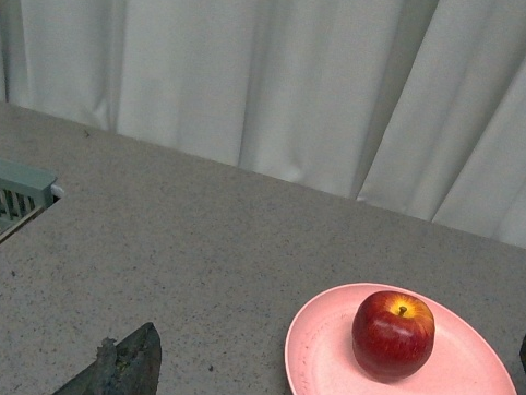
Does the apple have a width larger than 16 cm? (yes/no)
no
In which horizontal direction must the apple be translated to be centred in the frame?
left
